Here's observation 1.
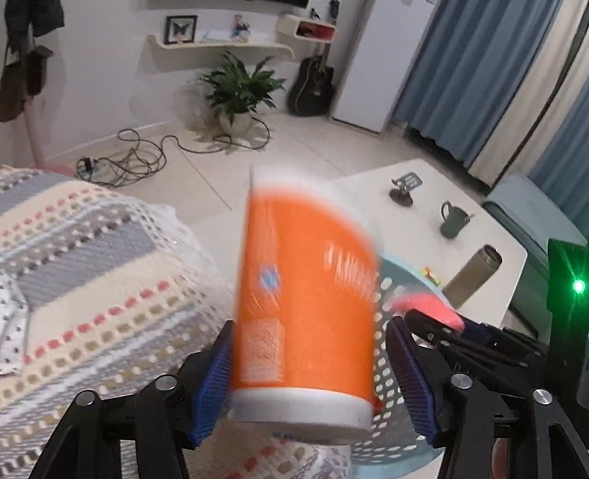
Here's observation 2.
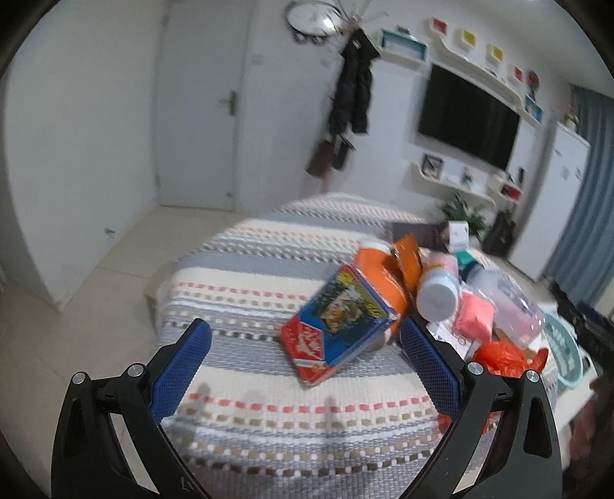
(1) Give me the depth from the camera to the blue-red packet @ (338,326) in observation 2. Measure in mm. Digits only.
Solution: 174
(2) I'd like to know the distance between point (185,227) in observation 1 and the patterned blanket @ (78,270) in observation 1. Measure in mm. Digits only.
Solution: 95
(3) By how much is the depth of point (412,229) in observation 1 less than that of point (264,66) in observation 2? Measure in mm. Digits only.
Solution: 449
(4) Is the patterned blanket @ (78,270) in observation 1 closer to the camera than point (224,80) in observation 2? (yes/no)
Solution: Yes
